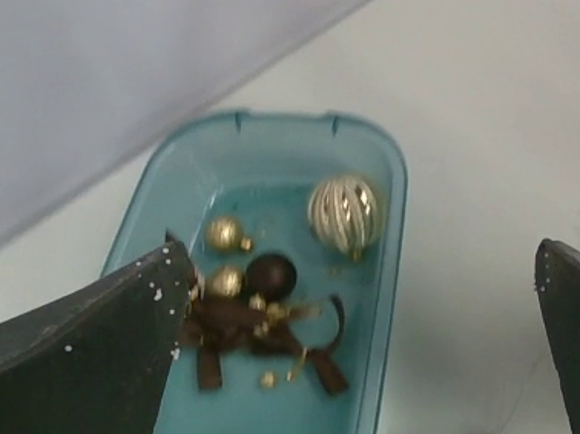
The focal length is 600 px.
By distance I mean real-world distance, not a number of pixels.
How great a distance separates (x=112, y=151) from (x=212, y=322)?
27.6cm

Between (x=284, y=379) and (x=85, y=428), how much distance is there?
450mm

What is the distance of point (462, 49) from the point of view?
2.223 feet

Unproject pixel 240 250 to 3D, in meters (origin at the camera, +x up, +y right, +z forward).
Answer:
(-0.033, -0.048, 0.609)

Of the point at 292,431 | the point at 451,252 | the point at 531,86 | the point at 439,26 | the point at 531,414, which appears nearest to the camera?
the point at 531,414

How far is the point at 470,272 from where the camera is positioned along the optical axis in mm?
546

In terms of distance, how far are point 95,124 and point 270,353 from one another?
323 millimetres

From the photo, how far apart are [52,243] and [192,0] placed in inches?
11.75

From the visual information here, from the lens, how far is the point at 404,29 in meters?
0.716

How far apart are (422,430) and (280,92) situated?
1.337ft

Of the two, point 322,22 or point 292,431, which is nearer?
point 292,431

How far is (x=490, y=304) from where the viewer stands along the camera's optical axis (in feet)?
1.728

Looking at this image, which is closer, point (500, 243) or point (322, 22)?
point (500, 243)

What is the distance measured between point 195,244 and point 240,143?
0.363 ft

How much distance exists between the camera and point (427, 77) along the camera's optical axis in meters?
0.670

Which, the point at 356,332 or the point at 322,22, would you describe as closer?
the point at 356,332

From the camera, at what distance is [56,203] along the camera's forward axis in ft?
2.341

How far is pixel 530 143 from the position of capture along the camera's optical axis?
0.596 meters

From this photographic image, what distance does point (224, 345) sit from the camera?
0.552m

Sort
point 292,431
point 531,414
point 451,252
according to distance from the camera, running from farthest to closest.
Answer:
1. point 451,252
2. point 292,431
3. point 531,414

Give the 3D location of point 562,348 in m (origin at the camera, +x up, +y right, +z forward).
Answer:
(-0.029, 0.059, 0.126)

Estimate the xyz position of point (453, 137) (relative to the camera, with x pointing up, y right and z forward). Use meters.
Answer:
(0.085, 0.175, 0.623)

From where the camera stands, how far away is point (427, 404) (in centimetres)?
50.0
